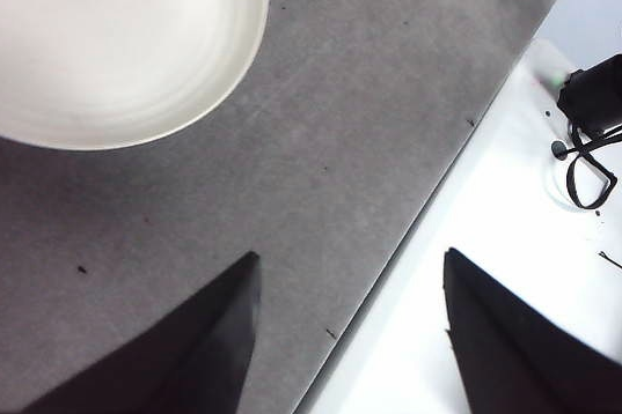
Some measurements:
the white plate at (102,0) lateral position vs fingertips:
13.0 centimetres to the left.
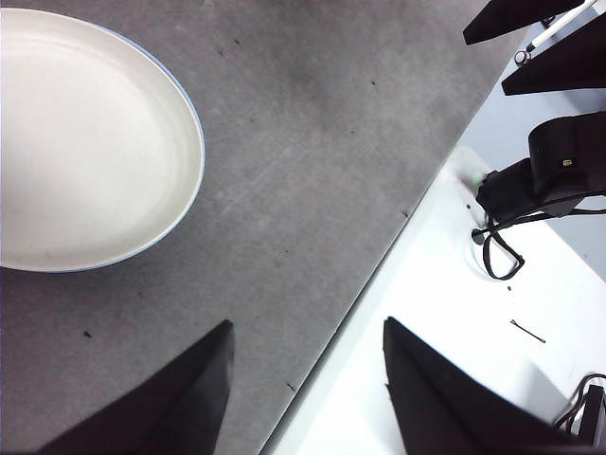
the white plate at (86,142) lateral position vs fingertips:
17.0 centimetres to the left.
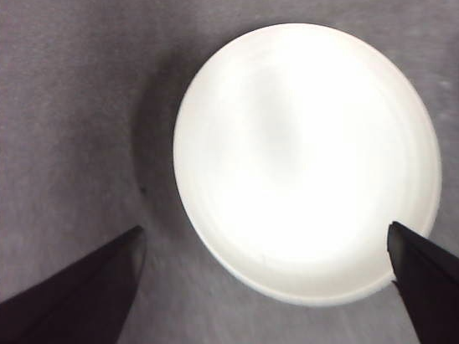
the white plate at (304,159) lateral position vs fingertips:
2.7 centimetres to the right.
